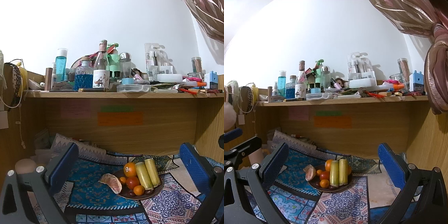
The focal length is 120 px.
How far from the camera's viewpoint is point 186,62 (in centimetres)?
52.9

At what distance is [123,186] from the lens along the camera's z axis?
377mm

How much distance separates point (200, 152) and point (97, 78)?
611 mm

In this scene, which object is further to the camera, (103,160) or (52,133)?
(52,133)

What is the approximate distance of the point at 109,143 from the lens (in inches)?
22.06

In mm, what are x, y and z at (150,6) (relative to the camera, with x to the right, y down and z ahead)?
(192, -602, 479)

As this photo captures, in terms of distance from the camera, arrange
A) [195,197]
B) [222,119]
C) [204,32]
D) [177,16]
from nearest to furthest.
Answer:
[195,197]
[222,119]
[204,32]
[177,16]

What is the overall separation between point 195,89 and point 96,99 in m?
0.399

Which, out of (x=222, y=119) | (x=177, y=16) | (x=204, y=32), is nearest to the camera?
(x=222, y=119)

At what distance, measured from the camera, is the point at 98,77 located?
34.1cm

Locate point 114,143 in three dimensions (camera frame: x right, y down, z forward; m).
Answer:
(0.010, 0.148, 0.561)

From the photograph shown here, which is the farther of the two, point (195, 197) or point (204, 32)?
point (204, 32)

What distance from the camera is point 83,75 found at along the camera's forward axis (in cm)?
35.1

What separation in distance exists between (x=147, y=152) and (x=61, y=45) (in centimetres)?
68.4

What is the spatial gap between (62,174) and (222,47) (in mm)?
688

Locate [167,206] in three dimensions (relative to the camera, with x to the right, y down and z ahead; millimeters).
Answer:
(152, 289, 258)

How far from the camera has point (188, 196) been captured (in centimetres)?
27.2

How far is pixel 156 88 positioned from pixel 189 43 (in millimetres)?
469

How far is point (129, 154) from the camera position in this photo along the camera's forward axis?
0.551m

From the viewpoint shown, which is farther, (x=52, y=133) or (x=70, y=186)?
(x=52, y=133)

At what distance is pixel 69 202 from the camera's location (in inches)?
11.45

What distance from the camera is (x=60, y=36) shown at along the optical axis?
0.500m

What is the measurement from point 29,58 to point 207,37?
38.09 inches
